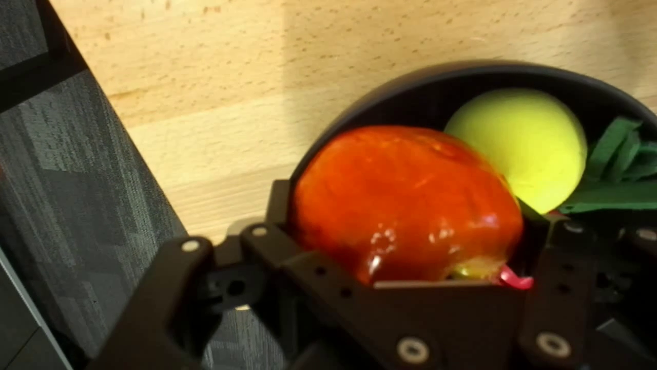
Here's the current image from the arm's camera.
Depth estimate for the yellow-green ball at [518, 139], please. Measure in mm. about 144 mm
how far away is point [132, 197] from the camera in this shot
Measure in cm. about 135.0 cm
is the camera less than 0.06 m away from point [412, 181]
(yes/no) no
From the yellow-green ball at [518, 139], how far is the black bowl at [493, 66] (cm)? about 3.3 cm
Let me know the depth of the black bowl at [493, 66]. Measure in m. about 0.128 m
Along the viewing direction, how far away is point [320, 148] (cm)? about 14.7 cm
